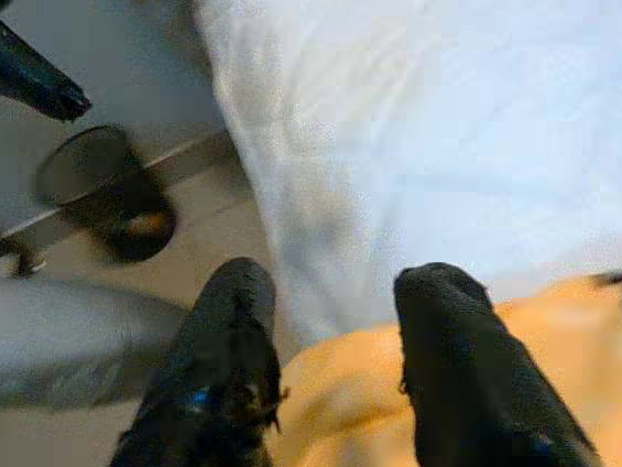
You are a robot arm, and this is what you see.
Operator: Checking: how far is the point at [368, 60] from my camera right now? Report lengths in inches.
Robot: Maybe 11.8 in.
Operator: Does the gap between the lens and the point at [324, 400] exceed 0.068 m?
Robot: yes
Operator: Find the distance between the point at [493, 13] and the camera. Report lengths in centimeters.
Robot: It's roughly 28.3 cm from the lens.
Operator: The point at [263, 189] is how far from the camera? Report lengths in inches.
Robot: Its depth is about 13.6 in.
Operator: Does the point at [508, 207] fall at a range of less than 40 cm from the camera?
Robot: yes
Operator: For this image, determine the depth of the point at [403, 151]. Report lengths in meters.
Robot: About 0.250 m from the camera.
